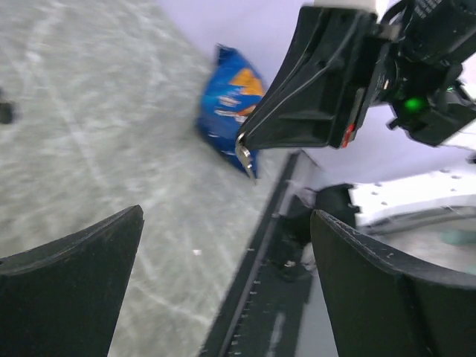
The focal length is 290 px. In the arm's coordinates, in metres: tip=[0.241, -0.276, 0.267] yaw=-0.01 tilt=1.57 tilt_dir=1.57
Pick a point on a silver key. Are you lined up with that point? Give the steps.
Silver key: at (243, 154)
Going straight down, the gripper lands at: (83, 316)
Error right in the image ≈ 0.020 m
Error up in the image ≈ 0.066 m
Image right, in the arm's axes = (cos(yaw), sin(yaw)) = (cos(-0.01), sin(-0.01)) = (1.000, -0.010)
Image up, in the arm's axes = (-sin(yaw), cos(yaw)) = (0.010, 1.000)
Move = error right × image right + error up × image up = 0.020 × (1.000, -0.010) + 0.066 × (0.010, 1.000) = (0.021, 0.066) m
Goal = tip + move = (0.241, -0.276) + (0.021, 0.066) = (0.262, -0.210) m
Distance to move = √(0.021² + 0.066²) = 0.069 m
Lined up (within 0.02 m)? 0.069 ≥ 0.02, so no
